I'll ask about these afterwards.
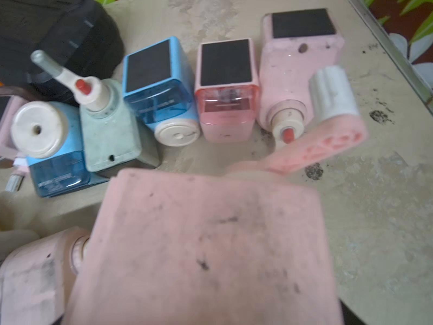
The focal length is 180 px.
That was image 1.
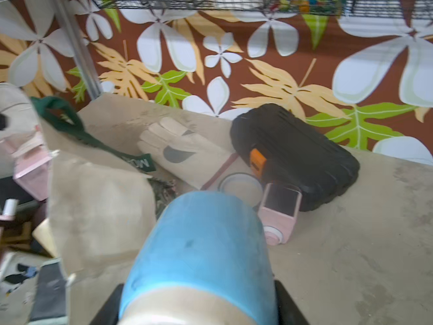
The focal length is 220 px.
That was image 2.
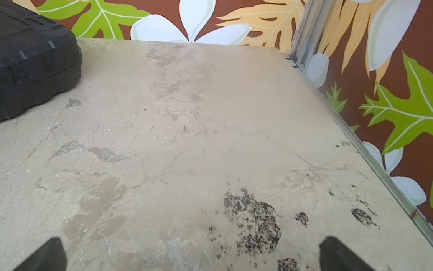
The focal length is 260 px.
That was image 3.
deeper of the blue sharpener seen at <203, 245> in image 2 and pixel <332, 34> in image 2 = Pixel <332, 34> in image 2.
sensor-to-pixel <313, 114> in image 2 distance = 0.549m.
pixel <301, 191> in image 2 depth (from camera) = 0.383m.
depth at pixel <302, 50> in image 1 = 0.133m.
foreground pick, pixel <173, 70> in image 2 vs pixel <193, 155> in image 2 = Pixel <193, 155> in image 2.
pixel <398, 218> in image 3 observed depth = 0.268m.
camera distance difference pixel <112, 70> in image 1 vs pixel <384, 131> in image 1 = 0.045m.
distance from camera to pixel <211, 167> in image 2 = 0.495m.
